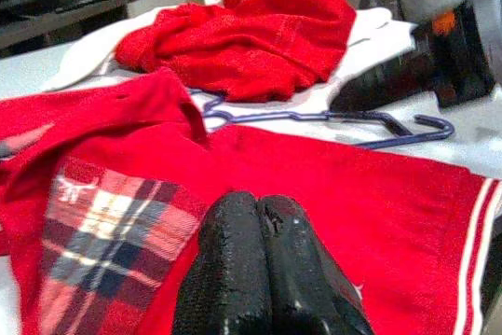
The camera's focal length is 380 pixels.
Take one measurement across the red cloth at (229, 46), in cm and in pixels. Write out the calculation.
Actual size ~ 29.9 cm
Opposite edges: (115, 57), (347, 35)
Size in pixels = sqrt((347 - 115)**2 + (57 - 35)**2) = 233 px
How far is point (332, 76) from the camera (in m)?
0.417
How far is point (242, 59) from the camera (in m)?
0.392
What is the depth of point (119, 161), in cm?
20.2
